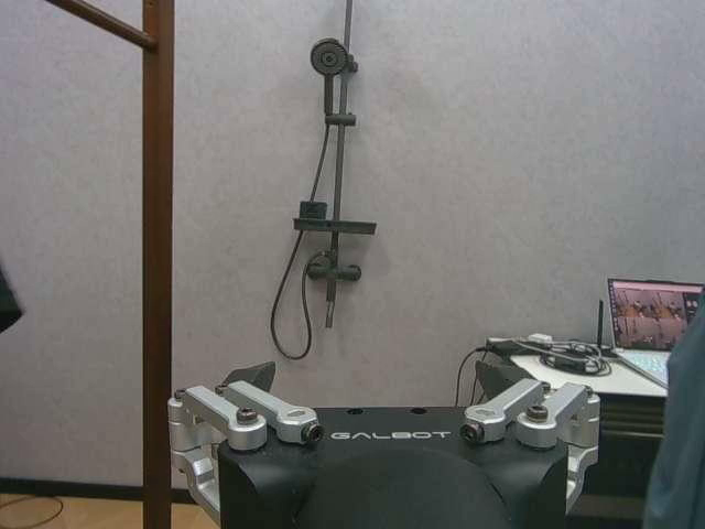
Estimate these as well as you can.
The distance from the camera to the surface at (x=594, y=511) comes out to 4.5 ft.
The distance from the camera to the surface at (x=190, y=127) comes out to 5.1 ft.
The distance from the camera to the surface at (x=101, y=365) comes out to 5.4 ft.
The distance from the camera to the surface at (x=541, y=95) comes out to 5.0 ft.
